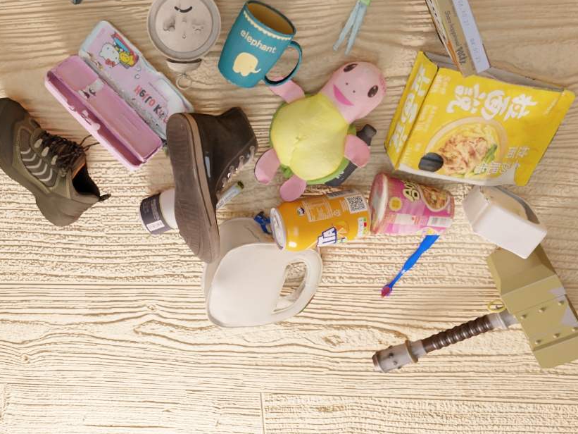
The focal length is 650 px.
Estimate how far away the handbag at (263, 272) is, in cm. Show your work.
Opposite edges: (202, 272), (322, 272)
True span ≈ 20.2 cm
Apparent span = 322 - 202 = 120 px
Distance from the camera = focal length × true span / apparent span = 650 × 20.2 / 120 = 109.4 cm
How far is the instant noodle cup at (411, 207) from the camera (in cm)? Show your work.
Opposite edges: (369, 205), (455, 205)
True span ≈ 13.2 cm
Apparent span = 455 - 369 = 86 px
Distance from the camera = focal length × true span / apparent span = 650 × 13.2 / 86 = 99.8 cm
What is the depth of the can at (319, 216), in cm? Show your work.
Opposite edges: (271, 230), (369, 211)
True span ≈ 15.5 cm
Apparent span = √((369 - 271)² + (230 - 211)²) = 100 px
Distance from the camera = focal length × true span / apparent span = 650 × 15.5 / 100 = 100.8 cm
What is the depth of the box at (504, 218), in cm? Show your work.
Opposite edges: (466, 196), (539, 244)
True span ≈ 13.0 cm
Apparent span = √((539 - 466)² + (244 - 196)²) = 87 px
Distance from the camera = focal length × true span / apparent span = 650 × 13.0 / 87 = 97.1 cm
